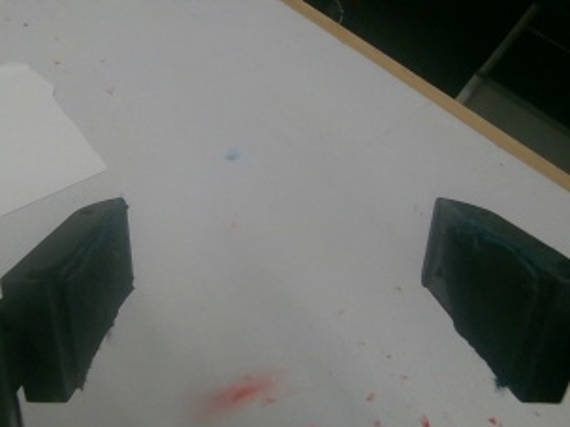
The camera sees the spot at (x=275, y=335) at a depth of 19.0cm.
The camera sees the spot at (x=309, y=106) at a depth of 34.5cm.
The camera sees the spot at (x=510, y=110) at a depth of 159.1cm.
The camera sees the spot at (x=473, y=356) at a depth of 22.9cm.
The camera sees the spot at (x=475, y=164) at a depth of 37.9cm.
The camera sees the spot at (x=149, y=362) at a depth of 16.0cm.
